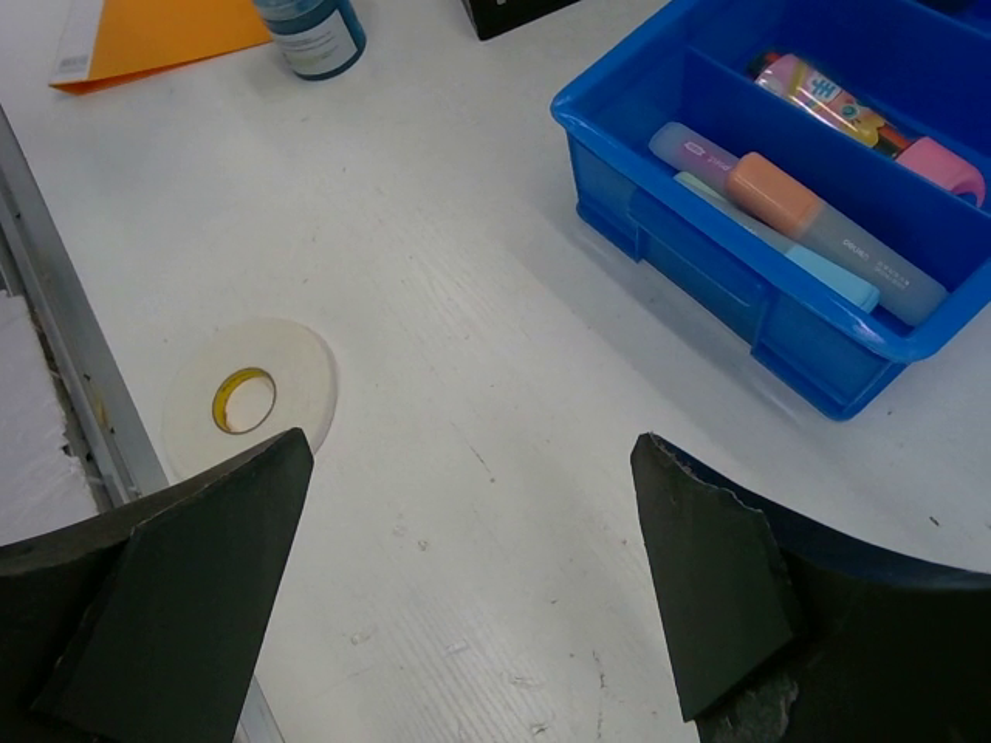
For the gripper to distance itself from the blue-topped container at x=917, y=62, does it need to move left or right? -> left
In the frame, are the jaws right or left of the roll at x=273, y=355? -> right
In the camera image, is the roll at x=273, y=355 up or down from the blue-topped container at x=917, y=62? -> down
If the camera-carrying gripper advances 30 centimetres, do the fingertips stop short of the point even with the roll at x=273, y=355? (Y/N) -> N
